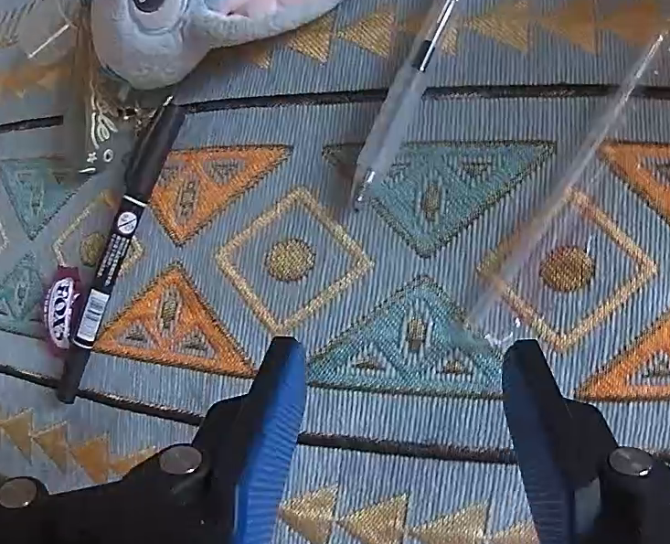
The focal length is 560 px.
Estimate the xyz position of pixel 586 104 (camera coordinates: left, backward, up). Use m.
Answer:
(-0.089, -0.181, 0.059)

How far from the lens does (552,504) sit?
7.8cm

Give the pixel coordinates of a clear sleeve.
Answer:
(568, 176)

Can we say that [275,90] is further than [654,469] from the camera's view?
Yes

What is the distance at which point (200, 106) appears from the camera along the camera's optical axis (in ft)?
0.77

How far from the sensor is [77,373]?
0.751 feet

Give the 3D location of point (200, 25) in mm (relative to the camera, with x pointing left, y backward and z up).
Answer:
(54, -198, 93)

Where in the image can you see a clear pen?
(420, 53)

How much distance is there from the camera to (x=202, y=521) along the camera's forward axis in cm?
7.5

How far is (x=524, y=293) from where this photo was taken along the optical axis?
18.2 cm

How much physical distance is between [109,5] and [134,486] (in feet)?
0.63

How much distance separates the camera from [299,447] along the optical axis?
0.653 feet

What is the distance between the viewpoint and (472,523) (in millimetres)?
174

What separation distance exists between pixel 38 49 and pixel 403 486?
11.09 inches

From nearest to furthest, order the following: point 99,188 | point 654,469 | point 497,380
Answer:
point 654,469 < point 497,380 < point 99,188

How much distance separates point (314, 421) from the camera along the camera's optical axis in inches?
7.78

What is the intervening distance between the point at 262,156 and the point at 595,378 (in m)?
0.15

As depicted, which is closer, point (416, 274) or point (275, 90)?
point (416, 274)

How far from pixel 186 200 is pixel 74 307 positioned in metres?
0.07
